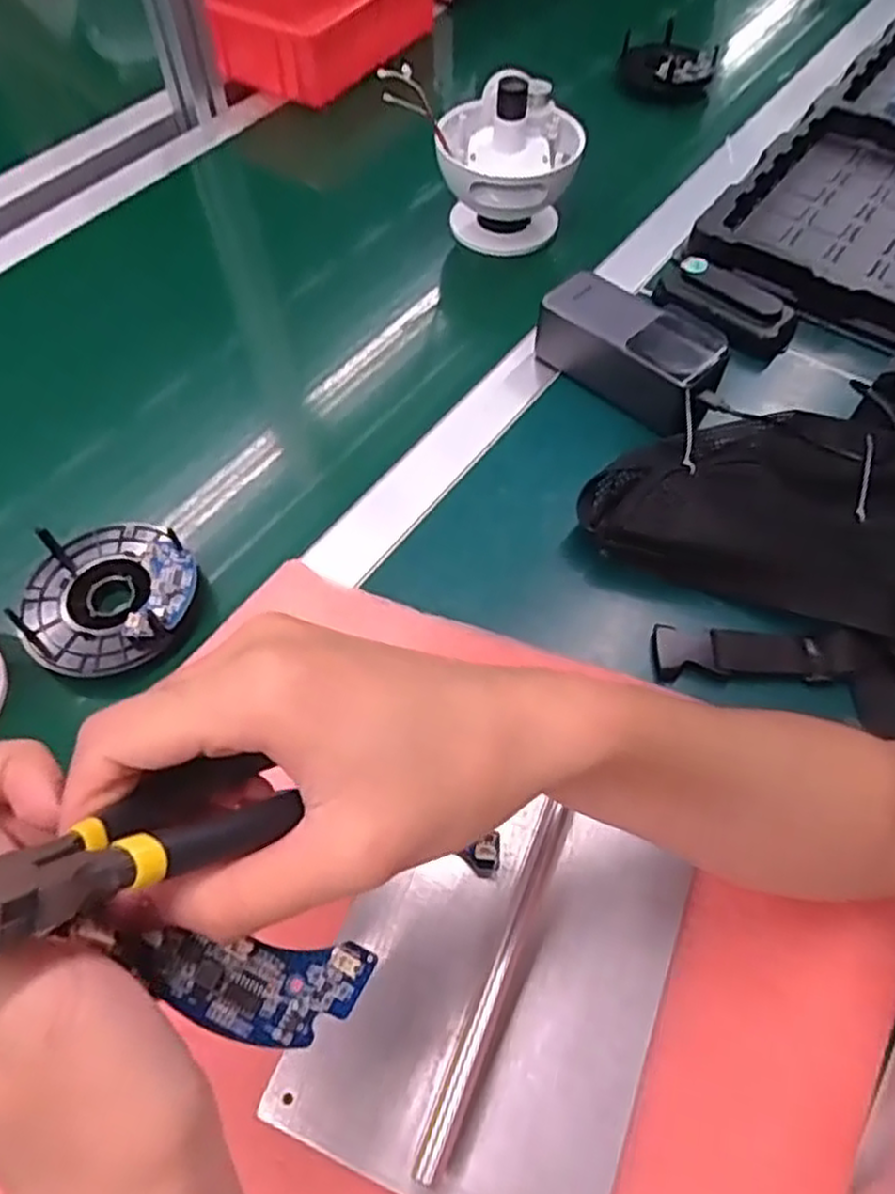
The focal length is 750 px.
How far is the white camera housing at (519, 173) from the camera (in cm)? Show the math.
Edge pixels: (509, 68), (509, 257)
Actual span ~ 16.0 cm
Apparent span = 257 - 68 = 189 px
Distance = focal length * actual span / apparent span = 750 * 16.0 / 189 = 63.5 cm
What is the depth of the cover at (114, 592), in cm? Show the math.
Edge pixels: (5, 611), (191, 609)
Actual span ~ 11.0 cm
Apparent span = sqrt((191 - 5)**2 + (611 - 609)**2) = 186 px
Distance = focal length * actual span / apparent span = 750 * 11.0 / 186 = 44.4 cm
